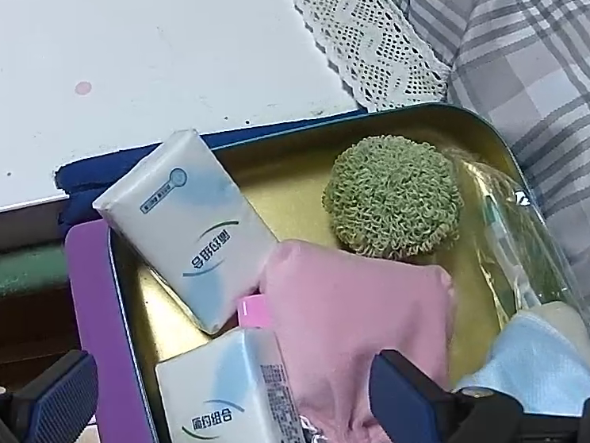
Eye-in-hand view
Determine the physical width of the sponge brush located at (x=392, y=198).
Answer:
6.2 cm.
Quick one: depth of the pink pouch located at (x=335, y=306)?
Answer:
22.3 cm.
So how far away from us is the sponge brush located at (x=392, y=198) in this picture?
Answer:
24.4 cm.
